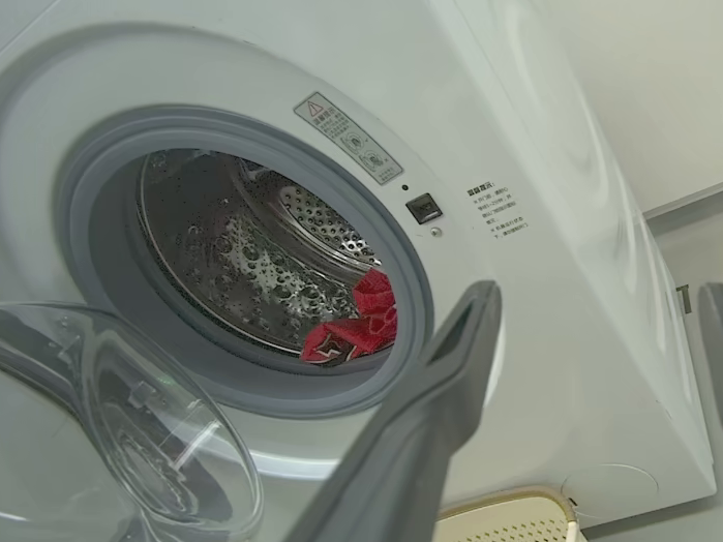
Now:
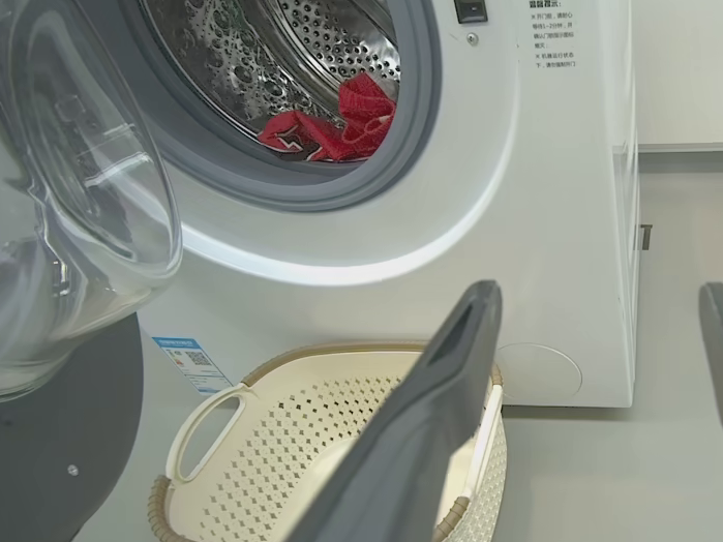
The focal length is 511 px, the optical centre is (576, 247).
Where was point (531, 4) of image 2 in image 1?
[469, 193]
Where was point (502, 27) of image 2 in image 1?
[454, 216]
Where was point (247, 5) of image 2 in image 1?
[269, 229]
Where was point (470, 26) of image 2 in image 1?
[429, 223]
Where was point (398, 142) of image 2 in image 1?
[409, 328]
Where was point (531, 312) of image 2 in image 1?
[581, 436]
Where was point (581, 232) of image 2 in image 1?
[595, 354]
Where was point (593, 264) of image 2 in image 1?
[618, 377]
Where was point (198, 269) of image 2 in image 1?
[284, 486]
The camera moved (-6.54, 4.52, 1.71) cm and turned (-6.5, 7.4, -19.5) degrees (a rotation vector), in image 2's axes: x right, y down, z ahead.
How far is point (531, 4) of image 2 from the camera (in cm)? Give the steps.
Match in image 1: (469, 193)
Lens distortion: small
Corrected for the turn = (469, 193) rotated by (6.5, -7.4, 19.5) degrees = (432, 85)
Disparity in x = 432 − 531 = -99 px
Pixels from centre = 432 − 576 = -144 px
Depth = (focal length × move right − pixels from centre × move ahead) ÷ disparity = (511 × (-6.54) − (-144) × 1.71) ÷ (-99) = (-3341.94 − (-246.24)) ÷ (-99) = -3095.7 ÷ (-99) = 31.3 cm
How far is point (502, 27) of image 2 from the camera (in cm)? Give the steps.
Match in image 1: (454, 216)
Lens distortion: small
Corrected for the turn = (454, 216) rotated by (6.5, -7.4, 19.5) degrees = (409, 103)
Disparity in x = 409 − 502 = -93 px
Pixels from centre = 409 − 576 = -167 px
Depth = (focal length × move right − pixels from centre × move ahead) ÷ disparity = (511 × (-6.54) − (-167) × 1.71) ÷ (-93) = (-3341.94 − (-285.57)) ÷ (-93) = -3056.37 ÷ (-93) = 32.9 cm
